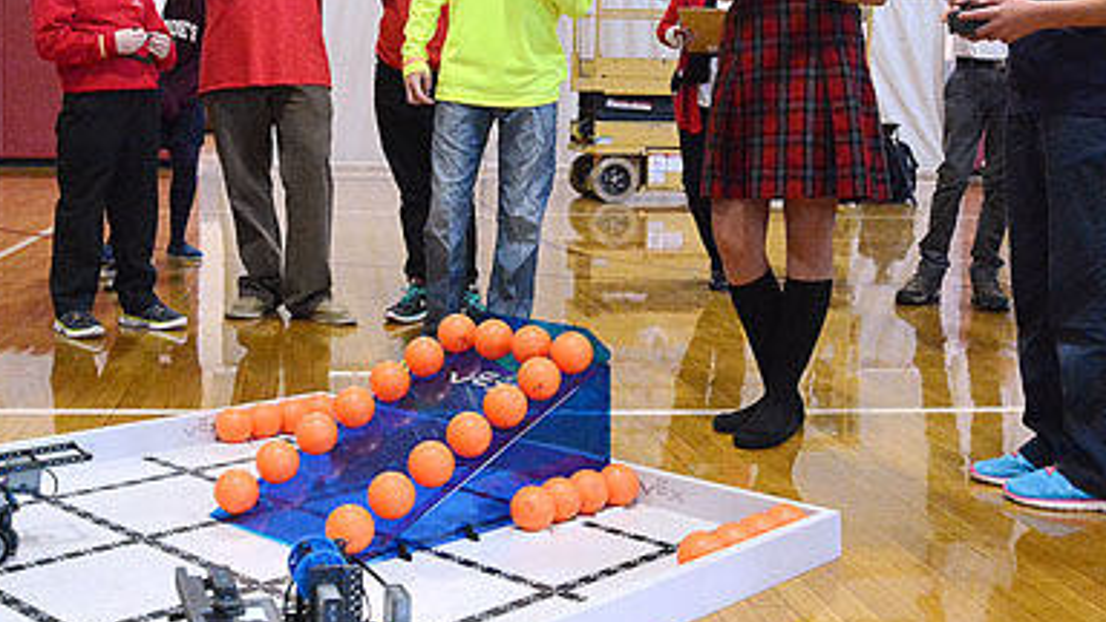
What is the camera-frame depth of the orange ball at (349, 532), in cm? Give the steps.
Edge pixels: (349, 503), (349, 555)
True span across the view ≈ 8.2 cm
Apparent span = 555 - 503 = 52 px
Focal length ≈ 1440 px
Distance from the camera = focal length × true span / apparent span = 1440 × 8.2 / 52 = 227.1 cm
